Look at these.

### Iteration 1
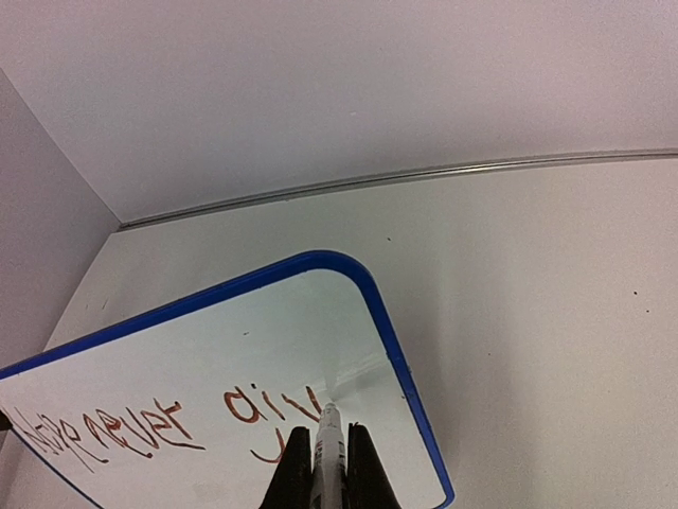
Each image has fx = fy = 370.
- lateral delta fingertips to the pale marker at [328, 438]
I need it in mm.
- 3 millimetres left

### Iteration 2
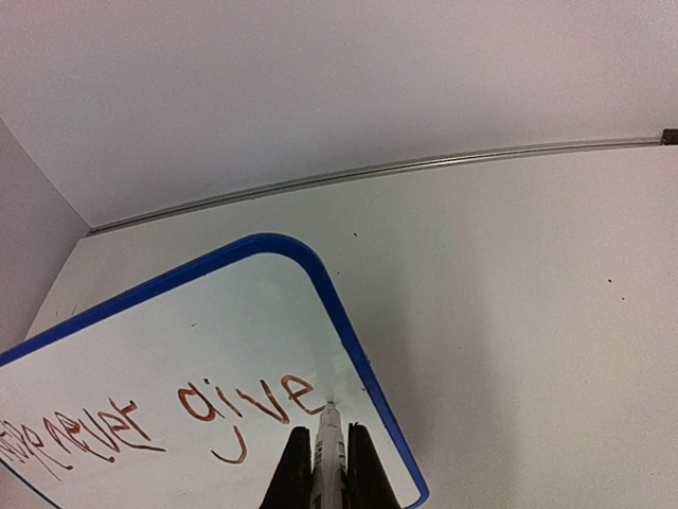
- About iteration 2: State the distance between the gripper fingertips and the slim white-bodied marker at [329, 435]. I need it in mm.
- 9 millimetres

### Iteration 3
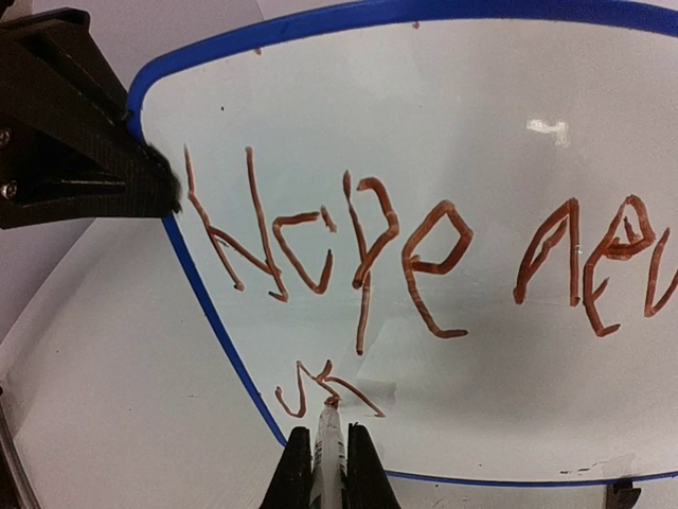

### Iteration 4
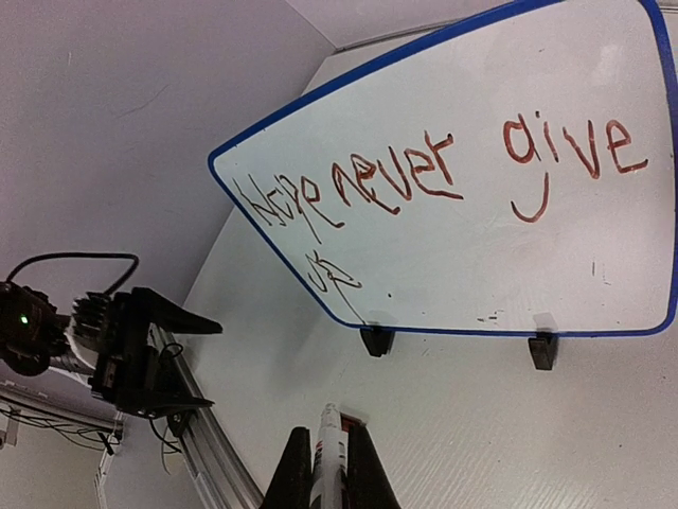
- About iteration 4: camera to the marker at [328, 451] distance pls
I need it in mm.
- 85 millimetres
